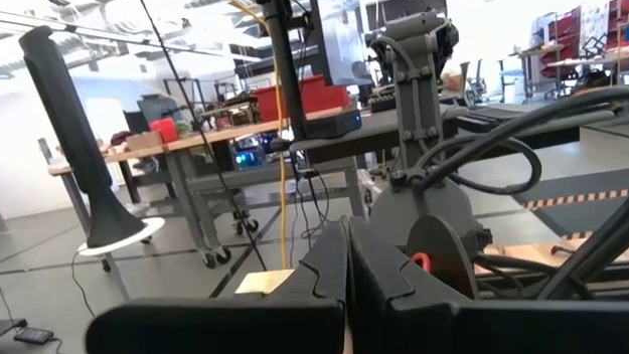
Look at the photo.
[request] How far does the camera sit from the spot at column 553, row 125? [metres]
[reply] About 0.77 meters
[request] camera to the spot at column 384, row 262 distance pls
[metres]
[reply] About 0.07 meters
[request] is the spot at column 592, row 190 nearer to camera compared to the spot at column 16, row 74
Answer yes or no.
[reply] Yes
